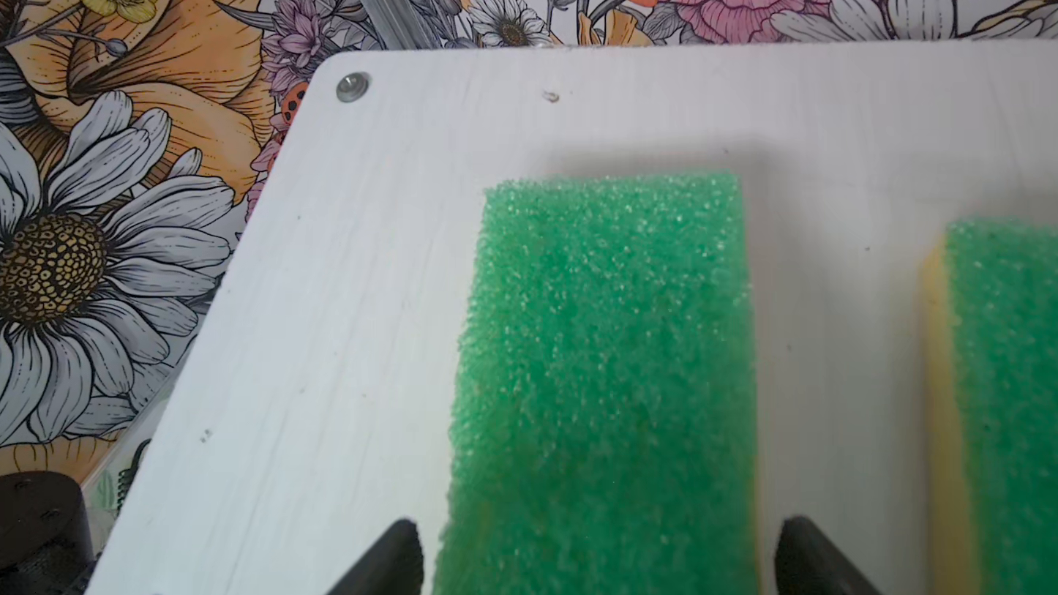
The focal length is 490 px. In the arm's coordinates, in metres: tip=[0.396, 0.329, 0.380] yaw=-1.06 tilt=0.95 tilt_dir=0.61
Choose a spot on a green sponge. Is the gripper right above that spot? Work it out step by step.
Green sponge: at (595, 557)
Where the gripper would land: (594, 546)
Offset right in the picture: about 0.000 m
Offset up in the picture: about -0.001 m
Picture right, in the arm's axes = (cos(yaw), sin(yaw)) = (cos(-1.06), sin(-1.06)) = (0.489, -0.872)
Picture up, in the arm's axes = (-sin(yaw), cos(yaw)) = (0.872, 0.489)
Move = offset right * picture right + offset up * picture up = 0.000 * (0.489, -0.872) + (-0.001) * (0.872, 0.489) = (-0.001, 0.000) m
Target = tip + move = (0.396, 0.329) + (-0.001, 0.000) = (0.395, 0.329) m
Distance to move = sqrt((-0.001)^2 + 0.000^2) = 0.001 m
Lined up (within 0.02 m)? 0.001 < 0.02, so yes
